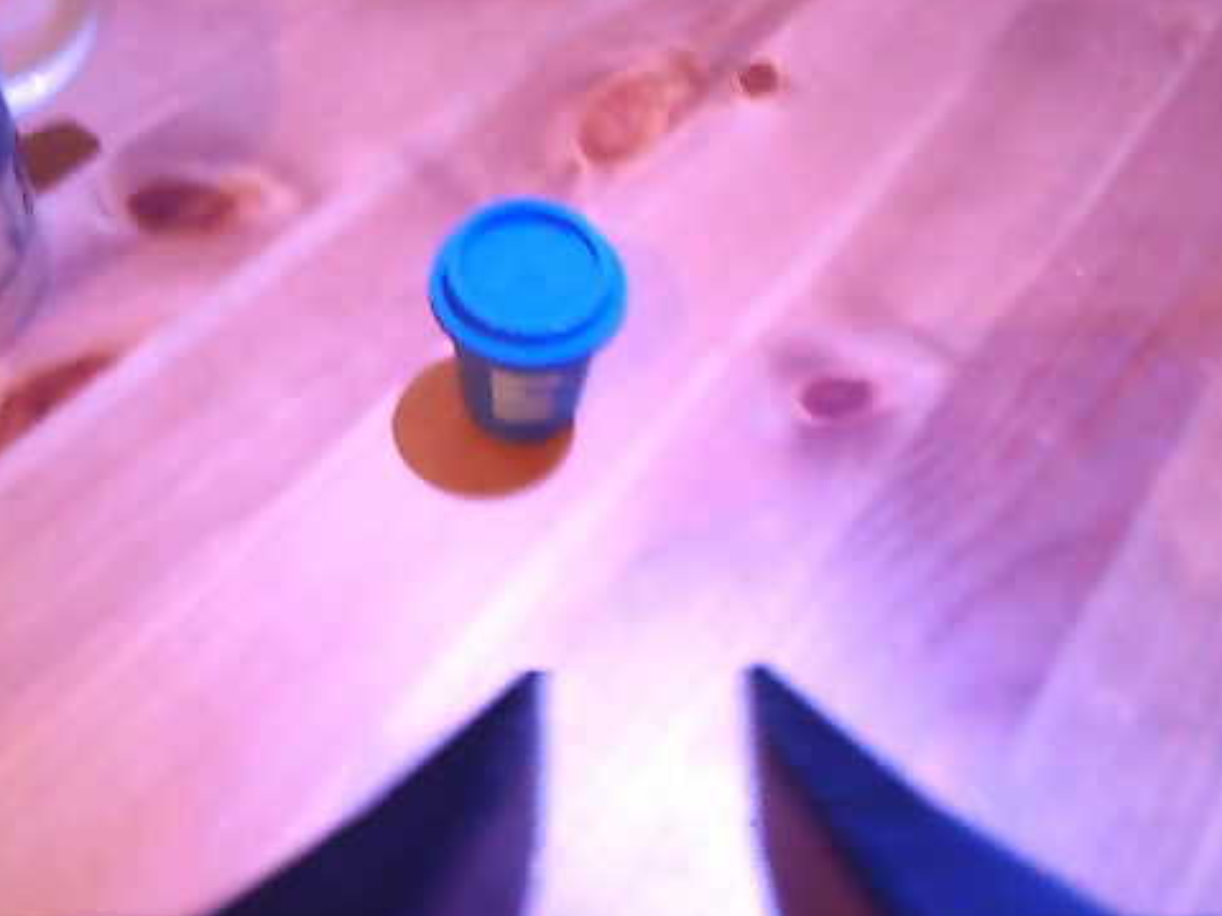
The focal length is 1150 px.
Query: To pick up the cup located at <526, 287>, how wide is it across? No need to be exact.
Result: The true width of the cup located at <526, 287> is 0.03 m.
